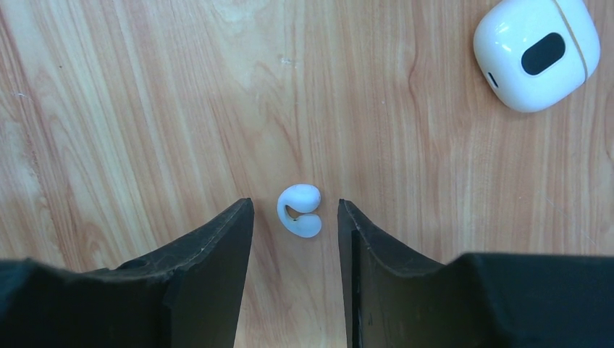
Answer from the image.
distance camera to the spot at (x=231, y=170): 0.16 metres
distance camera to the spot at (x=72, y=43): 0.14 metres
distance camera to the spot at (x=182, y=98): 0.15 metres
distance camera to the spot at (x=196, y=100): 0.15 metres
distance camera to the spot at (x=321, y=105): 0.15 metres
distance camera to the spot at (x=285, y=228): 0.17 metres
